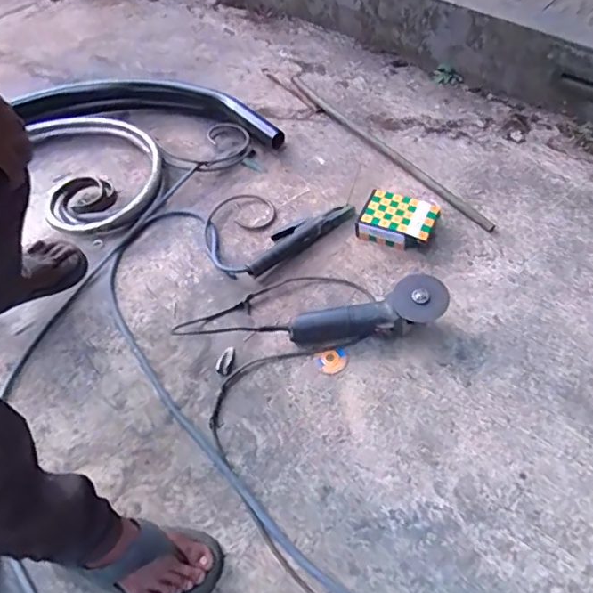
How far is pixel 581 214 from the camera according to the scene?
1.199 metres

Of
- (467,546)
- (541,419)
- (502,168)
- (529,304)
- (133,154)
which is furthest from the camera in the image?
(133,154)

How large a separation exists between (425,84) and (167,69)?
2.711ft

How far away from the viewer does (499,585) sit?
2.560 feet

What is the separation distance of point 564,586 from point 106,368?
2.799ft

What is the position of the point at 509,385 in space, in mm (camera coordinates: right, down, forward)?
(387, 160, 953)

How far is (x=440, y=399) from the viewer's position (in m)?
0.956

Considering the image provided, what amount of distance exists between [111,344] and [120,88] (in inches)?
36.75

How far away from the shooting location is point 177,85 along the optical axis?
1.574 metres

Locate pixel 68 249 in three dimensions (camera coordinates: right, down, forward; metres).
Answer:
(-0.459, -0.099, 1.164)

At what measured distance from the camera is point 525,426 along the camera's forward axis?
0.907 m

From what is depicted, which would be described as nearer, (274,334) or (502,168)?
(274,334)

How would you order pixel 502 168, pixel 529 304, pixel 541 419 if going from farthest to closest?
1. pixel 502 168
2. pixel 529 304
3. pixel 541 419

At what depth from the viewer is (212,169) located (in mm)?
1388

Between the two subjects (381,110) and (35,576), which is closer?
(35,576)

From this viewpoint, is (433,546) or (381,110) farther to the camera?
(381,110)

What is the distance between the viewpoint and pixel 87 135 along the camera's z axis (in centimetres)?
151.6

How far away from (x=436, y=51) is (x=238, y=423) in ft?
3.993

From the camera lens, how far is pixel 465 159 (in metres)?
1.343

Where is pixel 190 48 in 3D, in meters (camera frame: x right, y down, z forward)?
(-0.354, -0.844, 1.836)

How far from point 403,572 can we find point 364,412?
0.831ft

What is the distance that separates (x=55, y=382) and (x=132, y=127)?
746mm

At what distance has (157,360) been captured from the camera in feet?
3.512
